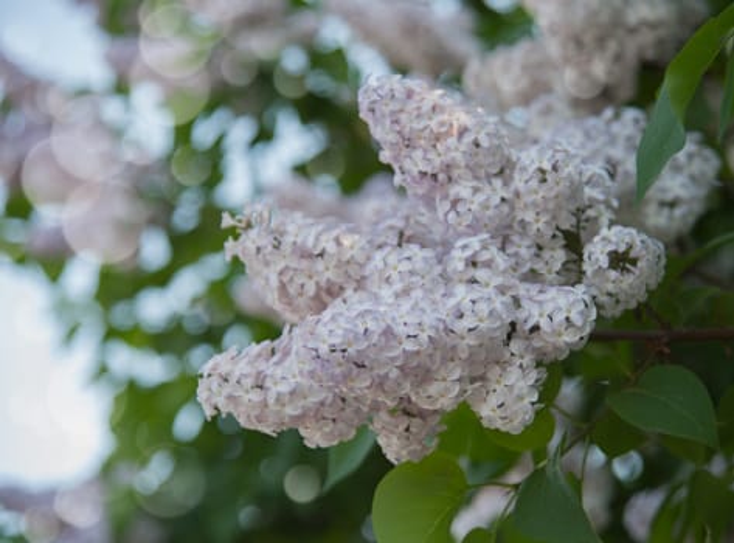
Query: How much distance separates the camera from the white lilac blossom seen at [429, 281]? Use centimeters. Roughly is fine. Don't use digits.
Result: sixty-two centimetres
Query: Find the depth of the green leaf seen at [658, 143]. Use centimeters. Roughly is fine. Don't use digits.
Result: sixty-two centimetres
